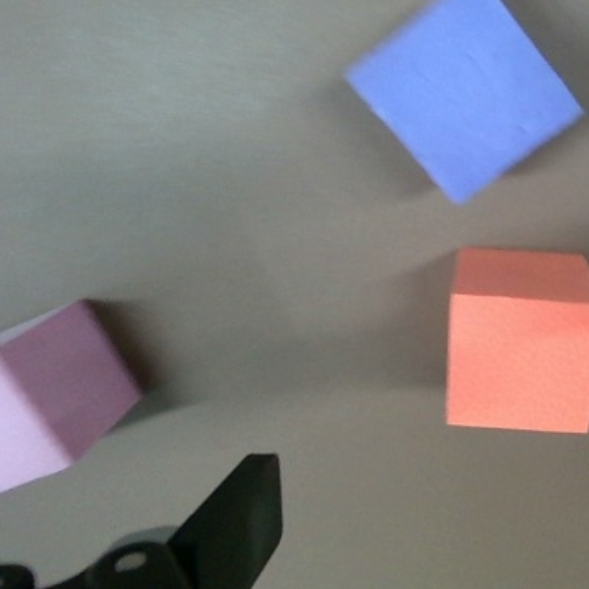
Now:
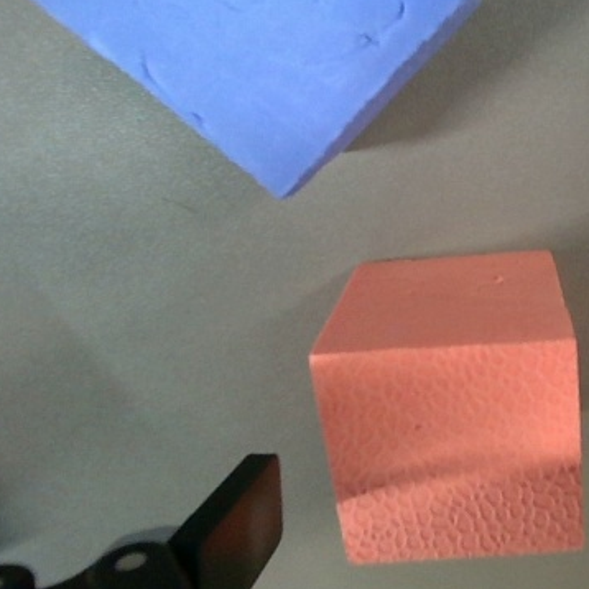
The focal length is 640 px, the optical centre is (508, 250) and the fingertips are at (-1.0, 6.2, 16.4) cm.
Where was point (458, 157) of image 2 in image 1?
[536, 188]
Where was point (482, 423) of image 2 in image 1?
[542, 347]
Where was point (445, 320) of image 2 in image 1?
[524, 286]
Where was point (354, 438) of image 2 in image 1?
[465, 346]
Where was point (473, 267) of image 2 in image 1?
[536, 258]
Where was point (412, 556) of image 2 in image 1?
[485, 423]
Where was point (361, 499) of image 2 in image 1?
[462, 383]
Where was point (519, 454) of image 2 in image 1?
[559, 368]
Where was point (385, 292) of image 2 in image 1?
[483, 266]
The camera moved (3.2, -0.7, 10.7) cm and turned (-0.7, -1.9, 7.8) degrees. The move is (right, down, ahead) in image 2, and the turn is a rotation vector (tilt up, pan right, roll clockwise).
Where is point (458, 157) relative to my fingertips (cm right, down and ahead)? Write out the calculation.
Match in image 1: (536, 188)
Lens distortion: small
Without the rotation = (536, 188) rotated by (0.7, 1.9, -7.8) degrees = (548, 175)
Shift in x = 548 - 458 = 90 px
Pixels from centre = 548 - 508 = 40 px
Depth = (focal length · move right - pixels from centre · move ahead) / shift = (640 · 3.2 - 40 · 10.7) / 90 = (2048 - 428) / 90 = 1620 / 90 = 18.0 cm
Right of the camera = (x - centre x) · depth / focal length = (458 - 508) · 18.0 / 640 = -1.4 cm
Down from the camera = (y - centre y) · depth / focal length = (157 - 250) · 18.0 / 640 = -2.6 cm
Offset = (right, down, depth) - fingertips = (-1.4, -2.6, 18.0) - (-1.0, 6.2, 16.4) = (-0.4, -8.8, 1.6) cm
Between the fingers? no
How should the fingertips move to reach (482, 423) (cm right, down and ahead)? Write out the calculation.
Match in image 1: (542, 347)
Lens distortion: small
Without the rotation = (542, 347) rotated by (0.7, 1.9, -7.8) degrees = (576, 332)
Shift in x = 576 - 482 = 94 px
Pixels from centre = 576 - 508 = 68 px
Depth = (focal length · move right - pixels from centre · move ahead) / shift = (640 · 3.2 - 68 · 10.7) / 94 = (2048 - 727.6) / 94 = 1320.4 / 94 = 14.0 cm
Right of the camera = (x - centre x) · depth / focal length = (482 - 508) · 14.0 / 640 = -0.6 cm
Down from the camera = (y - centre y) · depth / focal length = (423 - 250) · 14.0 / 640 = 3.8 cm
Offset = (right, down, depth) - fingertips = (-0.6, 3.8, 14.0) - (-1.0, 6.2, 16.4) = (0.4, -2.4, -2.4) cm
Between the fingers? no
